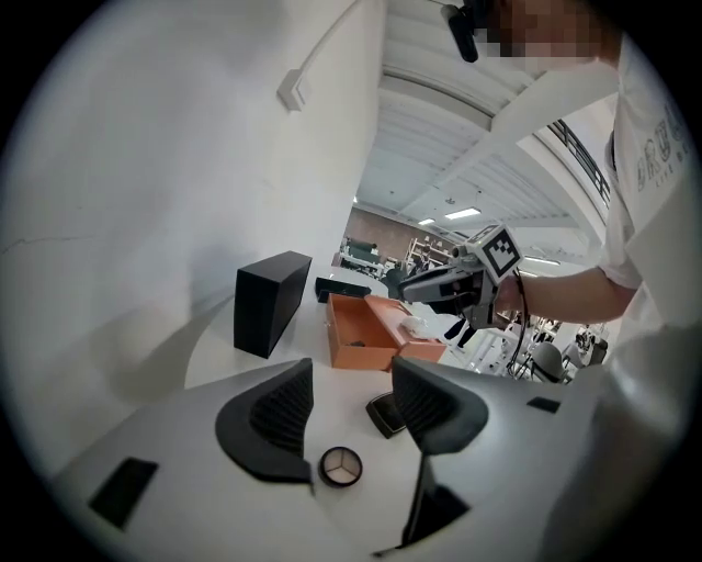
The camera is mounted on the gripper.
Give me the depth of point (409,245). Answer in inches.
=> 159.5 inches
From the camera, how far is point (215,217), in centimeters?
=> 28.1 centimeters
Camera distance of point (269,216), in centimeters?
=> 48.1 centimeters
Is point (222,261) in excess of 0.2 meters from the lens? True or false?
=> True
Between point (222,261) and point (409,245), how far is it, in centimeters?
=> 421.9 centimeters
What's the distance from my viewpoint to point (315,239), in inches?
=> 42.1 inches
